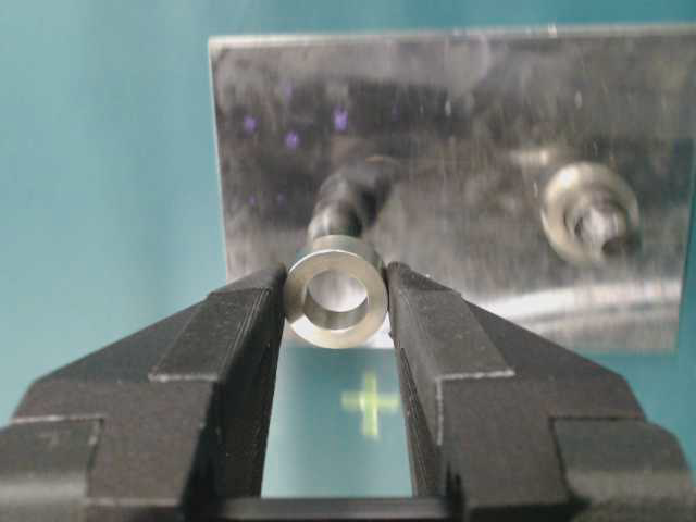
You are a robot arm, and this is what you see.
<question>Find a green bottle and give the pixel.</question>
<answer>not in view</answer>
<question>Say whether the silver washer at 338,330 is located less than 80 mm from the camera that shot this. (yes/no)</question>
<answer>no</answer>
<question>How far is the spot at 675,144 from where the picture was taken, in mm?</question>
<answer>215 mm</answer>
<question>Check whether the camera can see a metal plate. (yes/no)</question>
<answer>yes</answer>
<question>What's the spatial distance between the spot at 361,426 and the spot at 526,162, in mm?</question>
<answer>124 mm</answer>
